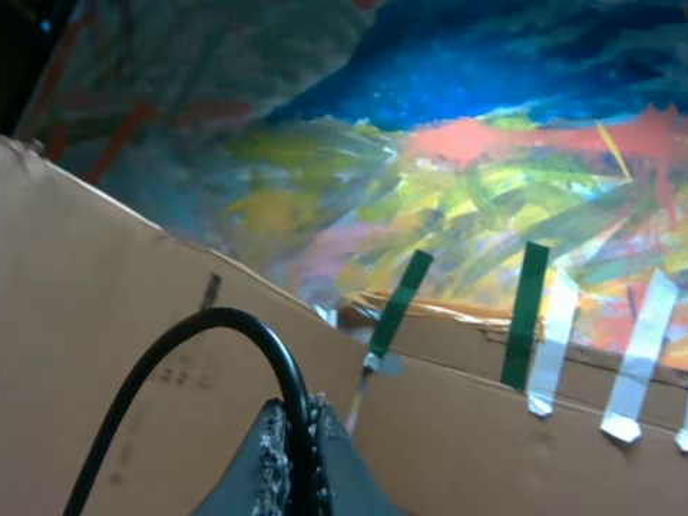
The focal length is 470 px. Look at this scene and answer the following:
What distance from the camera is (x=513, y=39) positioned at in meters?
1.228

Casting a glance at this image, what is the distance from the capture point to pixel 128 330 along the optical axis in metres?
0.403

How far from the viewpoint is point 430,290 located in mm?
1092

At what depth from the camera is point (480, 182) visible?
1.139 meters

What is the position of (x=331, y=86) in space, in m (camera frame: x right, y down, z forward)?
(-0.037, -0.499, 1.358)

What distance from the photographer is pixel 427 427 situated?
39.28 inches

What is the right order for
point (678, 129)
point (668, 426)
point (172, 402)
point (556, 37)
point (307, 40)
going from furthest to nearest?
point (307, 40) → point (556, 37) → point (678, 129) → point (668, 426) → point (172, 402)

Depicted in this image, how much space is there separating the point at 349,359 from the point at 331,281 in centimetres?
28.6

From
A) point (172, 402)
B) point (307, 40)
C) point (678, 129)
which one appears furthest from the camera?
point (307, 40)

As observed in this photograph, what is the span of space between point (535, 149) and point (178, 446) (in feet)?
3.278

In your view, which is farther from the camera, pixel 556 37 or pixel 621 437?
pixel 556 37

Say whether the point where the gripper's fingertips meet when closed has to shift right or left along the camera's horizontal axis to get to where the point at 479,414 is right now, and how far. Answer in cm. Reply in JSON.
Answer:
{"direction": "right", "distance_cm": 28.5}

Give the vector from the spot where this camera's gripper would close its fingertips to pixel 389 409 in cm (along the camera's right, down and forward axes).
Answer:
(10.6, 29.8, 93.8)

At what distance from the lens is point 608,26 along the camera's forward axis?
116.4 centimetres

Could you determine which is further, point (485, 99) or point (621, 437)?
point (485, 99)

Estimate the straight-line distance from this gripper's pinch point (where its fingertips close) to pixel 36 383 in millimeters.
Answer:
326

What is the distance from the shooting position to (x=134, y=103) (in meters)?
1.637

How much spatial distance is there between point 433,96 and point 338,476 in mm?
1290

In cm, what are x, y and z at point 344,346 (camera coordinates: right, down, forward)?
(0.0, 16.7, 88.7)

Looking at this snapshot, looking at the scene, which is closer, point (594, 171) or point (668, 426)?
point (668, 426)

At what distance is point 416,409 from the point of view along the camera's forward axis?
1.017m

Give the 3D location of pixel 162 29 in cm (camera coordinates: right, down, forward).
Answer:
(-68.6, -86.5, 170.4)

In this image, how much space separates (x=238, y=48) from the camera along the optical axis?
5.028ft

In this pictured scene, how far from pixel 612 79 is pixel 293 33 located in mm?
908

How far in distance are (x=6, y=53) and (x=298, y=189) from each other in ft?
5.283

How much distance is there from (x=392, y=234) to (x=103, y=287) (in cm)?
85.6

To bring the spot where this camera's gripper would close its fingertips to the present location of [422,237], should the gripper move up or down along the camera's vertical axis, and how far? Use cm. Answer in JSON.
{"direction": "up", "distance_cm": 8.4}
